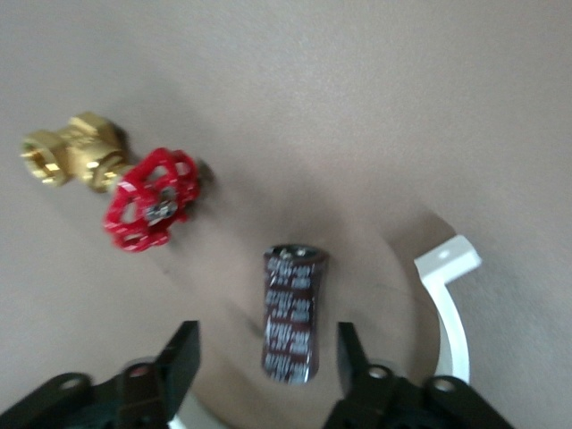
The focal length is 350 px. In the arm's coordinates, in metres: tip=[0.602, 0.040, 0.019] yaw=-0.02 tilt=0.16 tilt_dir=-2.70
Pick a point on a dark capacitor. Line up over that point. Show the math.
Dark capacitor: pixel (293, 325)
Going straight down, the gripper lands at: (267, 349)
Error right in the image ~ 0.013 m
Error up in the image ~ 0.013 m
Image right, in the arm's axes = (cos(yaw), sin(yaw)) = (cos(-0.02), sin(-0.02)) = (1.000, -0.020)
Image up, in the arm's axes = (-sin(yaw), cos(yaw)) = (0.020, 1.000)
Move = error right * image right + error up * image up = 0.013 * (1.000, -0.020) + 0.013 * (0.020, 1.000) = (0.013, 0.013) m
Goal = tip + move = (0.602, 0.040) + (0.013, 0.013) = (0.615, 0.053) m
Distance to move = sqrt(0.013**2 + 0.013**2) = 0.018 m
Lined up already (within 0.02 m)? 0.018 < 0.02, so yes
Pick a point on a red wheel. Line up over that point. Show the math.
Red wheel: pixel (147, 196)
Going straight down, the gripper lands at: (267, 349)
Error right in the image ~ -0.045 m
Error up in the image ~ 0.075 m
Image right, in the arm's axes = (cos(yaw), sin(yaw)) = (cos(-0.02), sin(-0.02)) = (1.000, -0.020)
Image up, in the arm's axes = (-sin(yaw), cos(yaw)) = (0.020, 1.000)
Move = error right * image right + error up * image up = -0.045 * (1.000, -0.020) + 0.075 * (0.020, 1.000) = (-0.043, 0.076) m
Goal = tip + move = (0.602, 0.040) + (-0.043, 0.076) = (0.559, 0.116) m
Distance to move = sqrt((-0.043)**2 + 0.076**2) = 0.087 m
Lined up already (within 0.02 m)? 0.087 >= 0.02, so no
